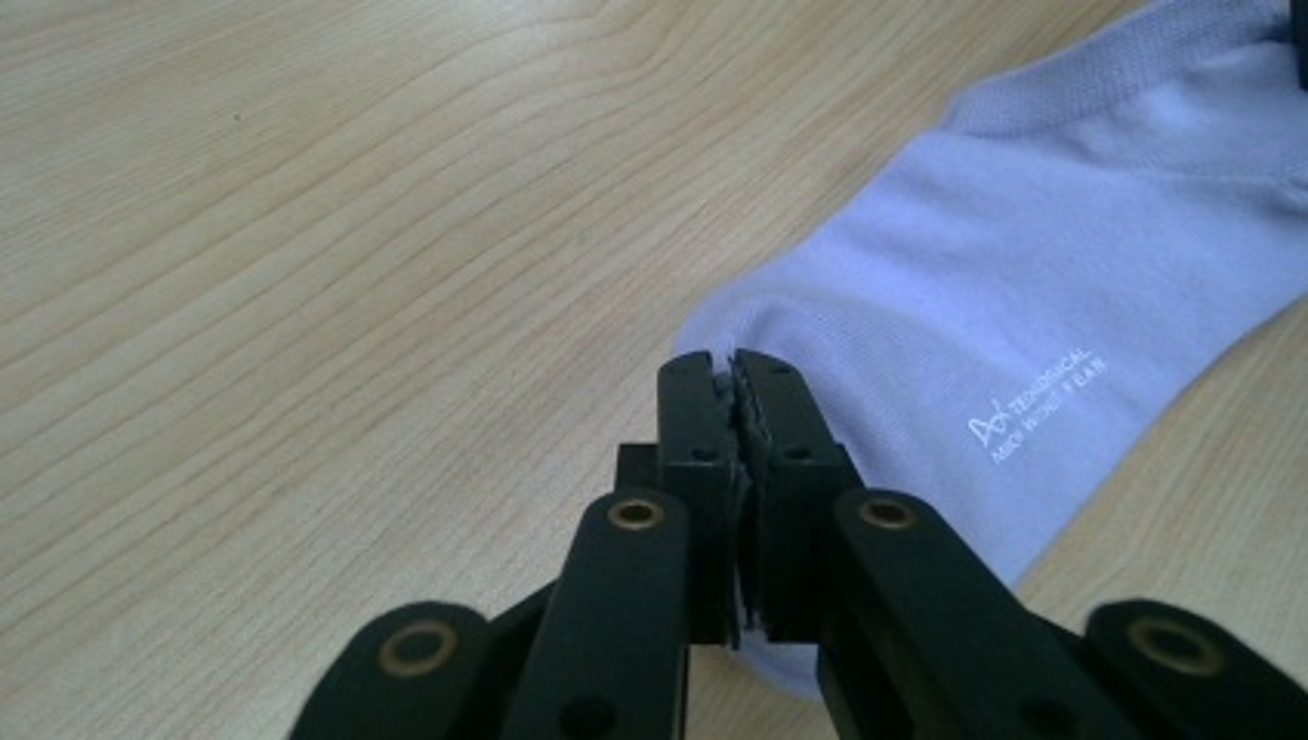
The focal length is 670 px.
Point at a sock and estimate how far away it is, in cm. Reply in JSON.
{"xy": [1001, 309], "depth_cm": 15.4}
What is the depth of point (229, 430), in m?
0.142
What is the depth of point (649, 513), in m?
0.073
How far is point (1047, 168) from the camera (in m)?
0.169
